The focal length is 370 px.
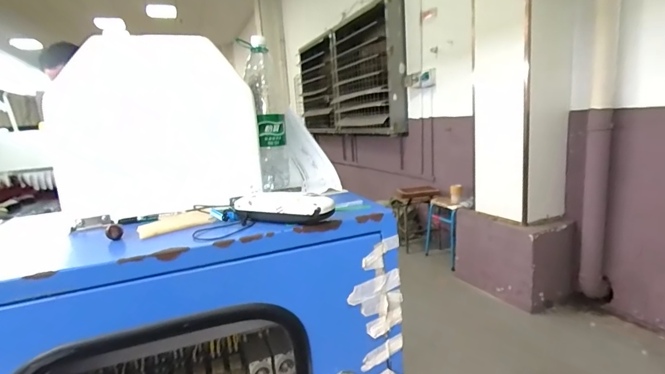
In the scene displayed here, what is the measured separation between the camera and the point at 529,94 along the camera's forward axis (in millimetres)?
2261

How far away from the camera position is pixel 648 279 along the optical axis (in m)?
2.149

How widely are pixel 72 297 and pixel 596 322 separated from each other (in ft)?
9.185

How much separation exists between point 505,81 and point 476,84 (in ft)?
0.638

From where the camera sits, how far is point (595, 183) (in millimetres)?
2276

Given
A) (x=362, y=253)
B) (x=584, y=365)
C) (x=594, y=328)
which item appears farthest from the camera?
(x=594, y=328)

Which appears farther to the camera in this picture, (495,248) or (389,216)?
(495,248)

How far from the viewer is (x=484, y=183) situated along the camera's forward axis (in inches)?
105.23

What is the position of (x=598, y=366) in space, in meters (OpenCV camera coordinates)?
(1.421, 0.959, 2.000)

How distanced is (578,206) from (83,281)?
8.882 ft

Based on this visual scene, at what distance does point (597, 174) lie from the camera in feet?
7.429

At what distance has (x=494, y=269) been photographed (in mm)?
2608

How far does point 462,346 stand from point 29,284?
7.838 ft

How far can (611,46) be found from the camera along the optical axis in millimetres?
2075

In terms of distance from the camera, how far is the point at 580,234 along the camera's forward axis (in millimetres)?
2399

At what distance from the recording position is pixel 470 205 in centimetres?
280.2

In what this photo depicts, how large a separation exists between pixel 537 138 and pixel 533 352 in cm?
126.7

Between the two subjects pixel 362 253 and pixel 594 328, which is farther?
pixel 594 328

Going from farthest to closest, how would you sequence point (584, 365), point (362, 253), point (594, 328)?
point (594, 328)
point (584, 365)
point (362, 253)

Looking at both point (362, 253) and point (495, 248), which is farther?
point (495, 248)

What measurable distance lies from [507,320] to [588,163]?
1.085m

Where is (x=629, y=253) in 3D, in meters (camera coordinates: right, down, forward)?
(1.763, 0.396, 2.219)

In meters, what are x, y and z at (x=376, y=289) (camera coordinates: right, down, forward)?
(0.069, 0.159, 0.581)
